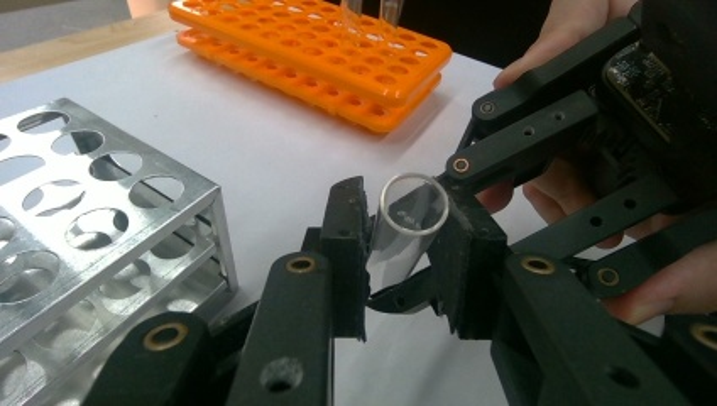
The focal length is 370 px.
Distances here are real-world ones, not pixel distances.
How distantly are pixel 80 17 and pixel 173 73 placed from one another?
2.12 metres

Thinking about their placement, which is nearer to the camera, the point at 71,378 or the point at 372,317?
the point at 71,378

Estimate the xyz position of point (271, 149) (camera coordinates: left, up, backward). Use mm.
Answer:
(67, 41, -282)

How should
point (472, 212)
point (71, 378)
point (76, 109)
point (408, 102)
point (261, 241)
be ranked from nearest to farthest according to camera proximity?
point (472, 212) < point (71, 378) < point (76, 109) < point (261, 241) < point (408, 102)

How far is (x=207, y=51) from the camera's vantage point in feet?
1.12

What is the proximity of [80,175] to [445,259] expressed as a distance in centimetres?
14.1

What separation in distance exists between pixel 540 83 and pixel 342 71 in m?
0.19

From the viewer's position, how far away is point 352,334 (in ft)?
0.27

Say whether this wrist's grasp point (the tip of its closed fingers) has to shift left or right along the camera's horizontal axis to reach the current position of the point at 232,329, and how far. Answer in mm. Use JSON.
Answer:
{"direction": "left", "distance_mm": 34}

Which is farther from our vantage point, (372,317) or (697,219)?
(372,317)

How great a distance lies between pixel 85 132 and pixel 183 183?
5.8cm

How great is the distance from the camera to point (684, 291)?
0.10 metres

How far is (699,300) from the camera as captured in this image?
9.9 cm

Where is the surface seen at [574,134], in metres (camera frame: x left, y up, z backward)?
(-0.068, 0.022, -0.114)

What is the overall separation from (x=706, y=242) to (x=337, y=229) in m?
0.10

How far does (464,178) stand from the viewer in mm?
116

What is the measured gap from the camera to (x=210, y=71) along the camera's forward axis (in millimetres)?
350

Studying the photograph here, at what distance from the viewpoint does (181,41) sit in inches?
13.69

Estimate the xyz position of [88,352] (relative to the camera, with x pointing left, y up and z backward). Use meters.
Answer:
(0.095, -0.052, -0.128)

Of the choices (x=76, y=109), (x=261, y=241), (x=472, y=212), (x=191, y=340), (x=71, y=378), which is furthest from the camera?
(x=261, y=241)

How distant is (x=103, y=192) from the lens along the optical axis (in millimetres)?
136

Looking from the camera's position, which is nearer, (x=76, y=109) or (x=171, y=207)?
(x=171, y=207)

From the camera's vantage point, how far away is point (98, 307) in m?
0.13

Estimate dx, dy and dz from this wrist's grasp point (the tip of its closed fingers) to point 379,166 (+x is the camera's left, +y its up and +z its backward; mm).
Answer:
(-7, 30, -172)

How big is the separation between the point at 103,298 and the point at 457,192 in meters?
0.13

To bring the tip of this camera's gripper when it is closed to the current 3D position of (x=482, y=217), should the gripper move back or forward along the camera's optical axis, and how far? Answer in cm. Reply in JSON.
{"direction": "back", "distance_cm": 2.9}

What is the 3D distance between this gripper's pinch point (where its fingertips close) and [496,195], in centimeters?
5.0
